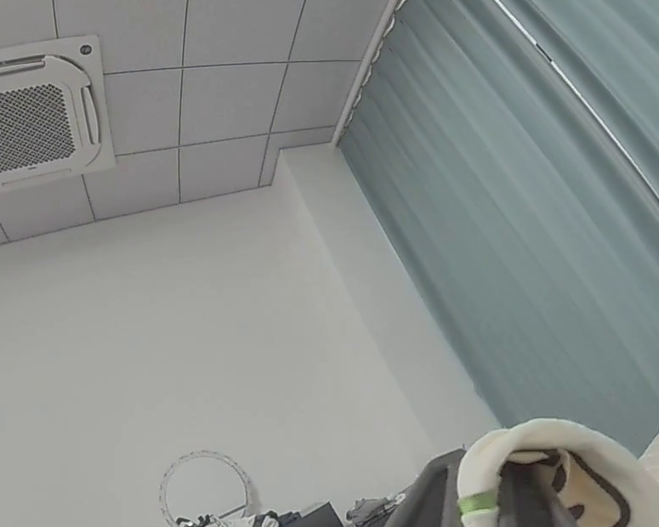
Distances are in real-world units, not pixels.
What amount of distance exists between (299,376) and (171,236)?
4.276 ft

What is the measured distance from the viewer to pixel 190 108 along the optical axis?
2535 millimetres

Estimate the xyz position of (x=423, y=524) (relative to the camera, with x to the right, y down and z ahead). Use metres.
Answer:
(0.014, 0.045, 0.069)

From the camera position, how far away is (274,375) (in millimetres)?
2794

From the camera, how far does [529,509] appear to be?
0.223 ft

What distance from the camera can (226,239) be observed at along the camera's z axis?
3215 mm

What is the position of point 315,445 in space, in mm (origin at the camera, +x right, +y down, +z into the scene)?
(-122, 1089, 2620)

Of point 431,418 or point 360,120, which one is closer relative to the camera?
point 431,418

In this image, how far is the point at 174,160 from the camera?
287.8cm

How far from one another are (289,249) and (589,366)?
217.8 centimetres

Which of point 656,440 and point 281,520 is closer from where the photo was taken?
point 656,440

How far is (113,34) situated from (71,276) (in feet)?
5.196

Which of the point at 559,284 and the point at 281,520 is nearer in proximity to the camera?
the point at 559,284

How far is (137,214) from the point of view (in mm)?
3155

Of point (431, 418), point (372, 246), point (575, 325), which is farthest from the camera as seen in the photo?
point (372, 246)

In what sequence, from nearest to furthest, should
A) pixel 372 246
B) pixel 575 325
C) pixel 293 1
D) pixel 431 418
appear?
pixel 575 325 < pixel 293 1 < pixel 431 418 < pixel 372 246

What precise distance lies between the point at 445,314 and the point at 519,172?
1092mm

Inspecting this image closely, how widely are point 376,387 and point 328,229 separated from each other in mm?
1059

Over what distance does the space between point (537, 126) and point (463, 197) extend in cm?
63.8

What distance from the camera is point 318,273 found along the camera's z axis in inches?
120.25

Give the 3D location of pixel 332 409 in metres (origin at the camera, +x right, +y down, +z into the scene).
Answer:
(-0.009, 0.906, 2.748)

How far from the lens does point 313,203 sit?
3043mm

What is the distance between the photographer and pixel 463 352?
258.2cm
